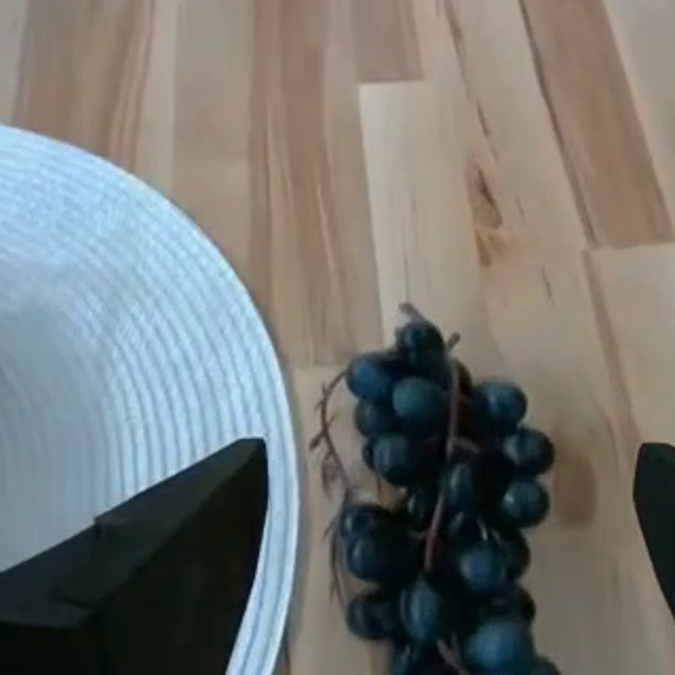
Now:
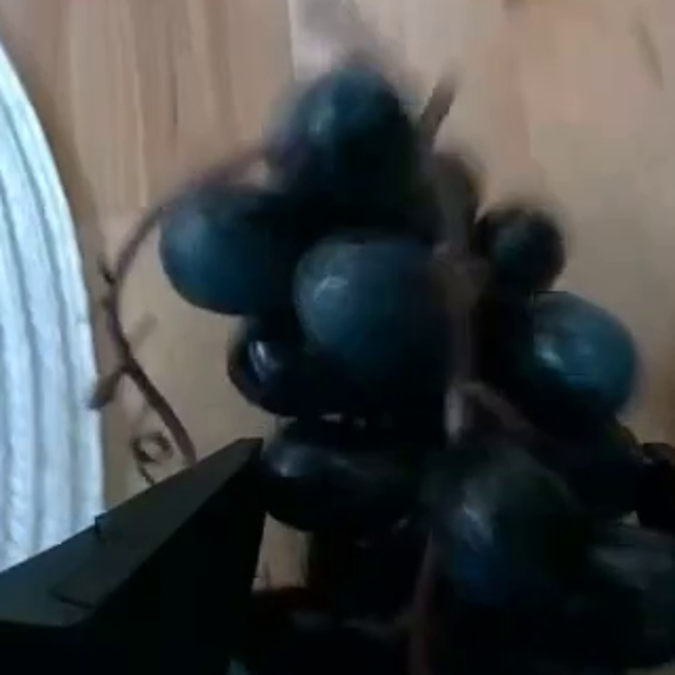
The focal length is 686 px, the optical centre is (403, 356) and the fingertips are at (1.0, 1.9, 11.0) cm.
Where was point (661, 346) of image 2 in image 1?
[552, 428]
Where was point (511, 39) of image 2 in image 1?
[483, 282]
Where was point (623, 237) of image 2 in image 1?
[533, 372]
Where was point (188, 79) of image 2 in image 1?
[330, 306]
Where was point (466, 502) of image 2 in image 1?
[455, 473]
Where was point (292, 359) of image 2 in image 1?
[389, 419]
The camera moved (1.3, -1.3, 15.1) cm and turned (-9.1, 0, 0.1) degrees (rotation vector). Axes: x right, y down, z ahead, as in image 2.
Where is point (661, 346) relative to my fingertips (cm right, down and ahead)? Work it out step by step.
Match in image 1: (552, 428)
Lens distortion: small
Without the rotation = (552, 428) rotated by (9.1, 0, -0.1) degrees = (551, 318)
Disparity in x = 551 - 661 = -110 px
Pixels from centre = 551 - 403 = 148 px
Depth = (focal length * move right - pixels from centre * move ahead) / disparity = (686 * 1.3 - 148 * 15.1) / (-110) = (891.8 - 2234.8) / (-110) = -1343 / (-110) = 12.2 cm
Right of the camera = (x - centre x) * depth / focal length = (661 - 403) * 12.2 / 686 = 4.6 cm
Down from the camera = (y - centre y) * depth / focal length = (346 - 356) * 12.2 / 686 = -0.2 cm
From the fingertips = (right, down, depth) - fingertips = (4.6, -0.2, 12.2) - (1.0, 1.9, 11.0) = (3.6, -2.1, 1.2) cm
Between the fingers? no
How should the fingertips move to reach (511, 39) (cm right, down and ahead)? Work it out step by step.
Match in image 1: (483, 282)
Lens distortion: small
Without the rotation = (483, 282) rotated by (9.1, 0, -0.1) degrees = (485, 169)
Disparity in y = 169 - 39 = 130 px
Pixels from centre = 169 - 356 = -187 px
Depth = (focal length * move down - pixels from centre * move ahead) / disparity = (686 * (-1.3) - (-187) * 15.1) / 130 = (-891.8 - (-2823.7)) / 130 = 1931.9 / 130 = 14.9 cm
Right of the camera = (x - centre x) * depth / focal length = (511 - 403) * 14.9 / 686 = 2.3 cm
Down from the camera = (y - centre y) * depth / focal length = (39 - 356) * 14.9 / 686 = -6.9 cm
From the fingertips = (right, down, depth) - fingertips = (2.3, -6.9, 14.9) - (1.0, 1.9, 11.0) = (1.3, -8.8, 3.9) cm
Between the fingers? no
